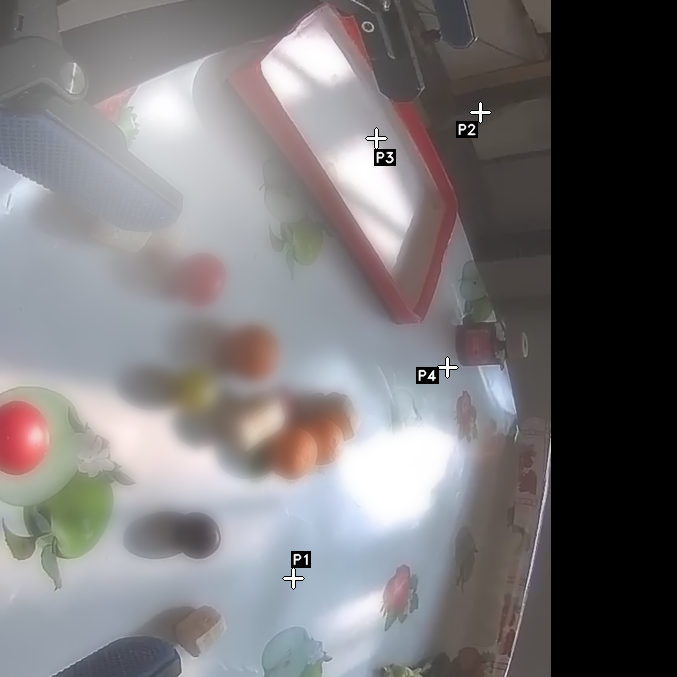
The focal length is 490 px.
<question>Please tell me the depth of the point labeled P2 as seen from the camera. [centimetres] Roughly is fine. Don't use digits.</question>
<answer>One hundred ninety-eight centimetres</answer>
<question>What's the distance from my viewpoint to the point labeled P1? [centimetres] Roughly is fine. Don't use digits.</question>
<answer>Thirty-four centimetres</answer>
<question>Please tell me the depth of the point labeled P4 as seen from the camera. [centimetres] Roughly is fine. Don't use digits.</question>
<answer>Fifty-eight centimetres</answer>
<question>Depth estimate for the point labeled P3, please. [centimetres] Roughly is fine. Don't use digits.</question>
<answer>Forty-eight centimetres</answer>
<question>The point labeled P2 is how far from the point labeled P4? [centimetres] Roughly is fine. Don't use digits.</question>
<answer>One hundred ninety-two centimetres</answer>
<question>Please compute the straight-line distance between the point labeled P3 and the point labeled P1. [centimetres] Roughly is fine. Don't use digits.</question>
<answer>Forty-three centimetres</answer>
